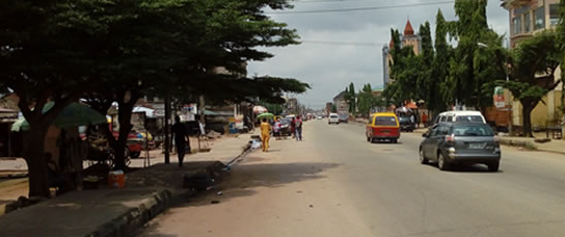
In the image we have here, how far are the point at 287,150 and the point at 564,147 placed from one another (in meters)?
13.9

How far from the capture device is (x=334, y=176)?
54.9 feet

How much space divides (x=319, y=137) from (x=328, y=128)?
2638 centimetres

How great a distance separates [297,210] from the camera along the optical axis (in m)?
10.6

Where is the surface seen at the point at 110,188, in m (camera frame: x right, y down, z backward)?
(-4.14, 1.69, -13.79)

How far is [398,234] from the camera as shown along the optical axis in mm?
8076

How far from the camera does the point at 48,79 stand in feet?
41.9

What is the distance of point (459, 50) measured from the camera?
139 feet

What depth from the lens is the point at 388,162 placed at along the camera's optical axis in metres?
20.7

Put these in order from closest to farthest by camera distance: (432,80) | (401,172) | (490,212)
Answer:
(490,212)
(401,172)
(432,80)

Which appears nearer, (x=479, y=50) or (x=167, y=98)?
(x=167, y=98)

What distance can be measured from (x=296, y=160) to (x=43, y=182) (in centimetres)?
1250

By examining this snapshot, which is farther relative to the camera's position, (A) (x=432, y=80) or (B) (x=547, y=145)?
(A) (x=432, y=80)

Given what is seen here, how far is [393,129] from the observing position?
3464cm

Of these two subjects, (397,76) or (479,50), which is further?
(397,76)

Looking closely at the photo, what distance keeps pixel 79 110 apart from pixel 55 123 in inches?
43.6

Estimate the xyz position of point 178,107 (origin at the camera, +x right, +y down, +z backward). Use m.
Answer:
(-5.69, -0.59, -31.30)

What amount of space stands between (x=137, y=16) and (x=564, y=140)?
90.8ft

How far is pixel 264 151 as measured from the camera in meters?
31.2

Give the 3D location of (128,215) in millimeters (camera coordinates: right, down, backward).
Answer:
(-2559, 1611, -9488)

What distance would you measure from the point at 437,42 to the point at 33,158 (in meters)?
44.3

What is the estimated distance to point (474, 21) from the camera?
4126 centimetres

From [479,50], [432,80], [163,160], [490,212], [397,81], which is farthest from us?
[397,81]
